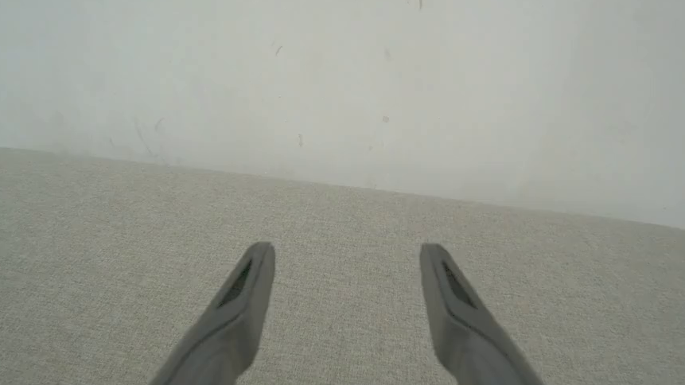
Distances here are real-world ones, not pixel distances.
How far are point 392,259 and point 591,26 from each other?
1.251ft

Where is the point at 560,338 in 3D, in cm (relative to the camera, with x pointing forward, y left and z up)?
(28.1, -16.0, -10.8)

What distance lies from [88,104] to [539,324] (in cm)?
68.4

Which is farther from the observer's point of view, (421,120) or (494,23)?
(421,120)

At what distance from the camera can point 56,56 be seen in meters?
0.59

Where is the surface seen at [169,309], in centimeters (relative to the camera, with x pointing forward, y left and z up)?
(28.0, 12.5, -8.4)

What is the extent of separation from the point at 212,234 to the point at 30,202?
19.8 centimetres

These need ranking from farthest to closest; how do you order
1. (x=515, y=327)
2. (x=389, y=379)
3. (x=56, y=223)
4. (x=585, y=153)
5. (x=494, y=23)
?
1. (x=585, y=153)
2. (x=494, y=23)
3. (x=56, y=223)
4. (x=515, y=327)
5. (x=389, y=379)

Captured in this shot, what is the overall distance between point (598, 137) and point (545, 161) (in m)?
0.07

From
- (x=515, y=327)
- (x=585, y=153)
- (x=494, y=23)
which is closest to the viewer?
(x=515, y=327)

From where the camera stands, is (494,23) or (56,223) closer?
(56,223)

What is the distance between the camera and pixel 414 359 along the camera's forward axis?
0.26 meters

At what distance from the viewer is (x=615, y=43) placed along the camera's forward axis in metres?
0.47

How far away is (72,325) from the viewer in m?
0.26

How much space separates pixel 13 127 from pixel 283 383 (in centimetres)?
71.6

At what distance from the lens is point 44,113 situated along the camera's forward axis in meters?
0.64

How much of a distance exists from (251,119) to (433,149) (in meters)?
0.28

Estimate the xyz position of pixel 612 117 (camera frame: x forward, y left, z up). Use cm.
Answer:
(51.9, -36.3, 10.1)

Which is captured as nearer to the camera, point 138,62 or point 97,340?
point 97,340

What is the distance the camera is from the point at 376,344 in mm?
266

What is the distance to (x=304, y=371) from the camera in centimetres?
24.6

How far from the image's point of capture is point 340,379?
0.24 meters

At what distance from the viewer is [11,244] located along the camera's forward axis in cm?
33.1
